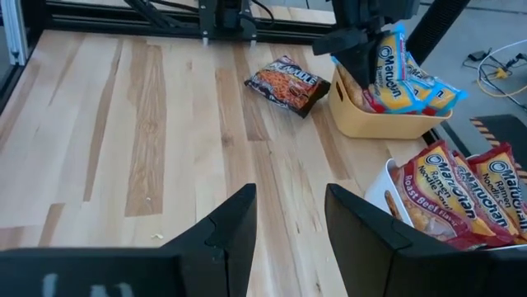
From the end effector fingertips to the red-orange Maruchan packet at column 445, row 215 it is 30.9 cm.
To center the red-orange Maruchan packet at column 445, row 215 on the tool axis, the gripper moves 21.0 cm to the right and 13.4 cm down.
